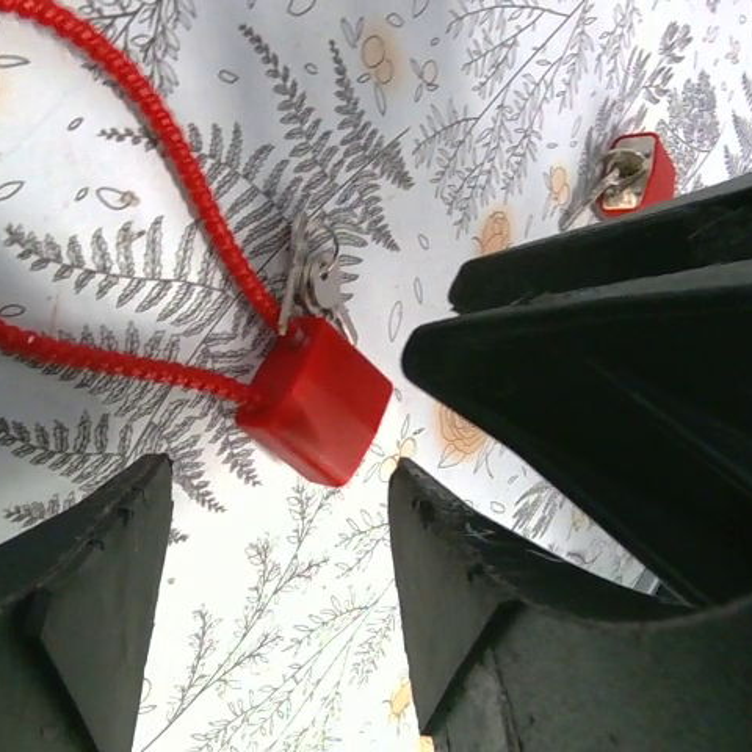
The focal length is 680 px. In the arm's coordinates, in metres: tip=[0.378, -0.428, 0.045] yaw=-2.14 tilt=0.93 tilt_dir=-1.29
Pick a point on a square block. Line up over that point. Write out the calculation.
Square block: pixel (312, 422)
Going straight down, the gripper lands at: (201, 438)
Offset right in the image ≈ 0.019 m
Offset up in the image ≈ 0.005 m
Image right, in the arm's axes = (cos(yaw), sin(yaw)) = (cos(-2.14), sin(-2.14)) = (-0.539, -0.842)
Image up, in the arm's axes = (-sin(yaw), cos(yaw)) = (0.842, -0.539)
Move = offset right × image right + offset up × image up = 0.019 × (-0.539, -0.842) + 0.005 × (0.842, -0.539) = (-0.006, -0.019) m
New position = tip + move = (0.378, -0.428) + (-0.006, -0.019) = (0.372, -0.447) m
Length of the move = √((-0.006)² + (-0.019)²) = 0.01992 m
Already lined up (within 0.02 m)? 0.01992 < 0.02, so yes
